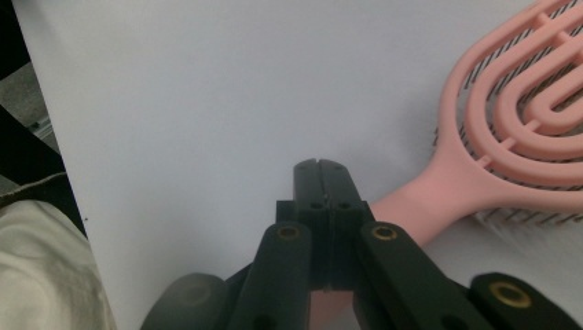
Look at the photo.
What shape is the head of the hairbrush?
Rounded oval with looping openings
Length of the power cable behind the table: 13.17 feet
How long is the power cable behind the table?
13.17 feet
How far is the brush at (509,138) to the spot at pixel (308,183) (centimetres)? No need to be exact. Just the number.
7
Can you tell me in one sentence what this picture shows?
A black gripper is held over a white table where a pink hairbrush with an open, looped head is lying.
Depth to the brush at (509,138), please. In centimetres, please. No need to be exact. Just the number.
10
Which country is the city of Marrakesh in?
Marrakesh is in Morocco.
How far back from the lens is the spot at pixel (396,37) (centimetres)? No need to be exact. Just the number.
17
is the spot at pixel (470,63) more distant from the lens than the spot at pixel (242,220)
No
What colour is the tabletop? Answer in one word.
White
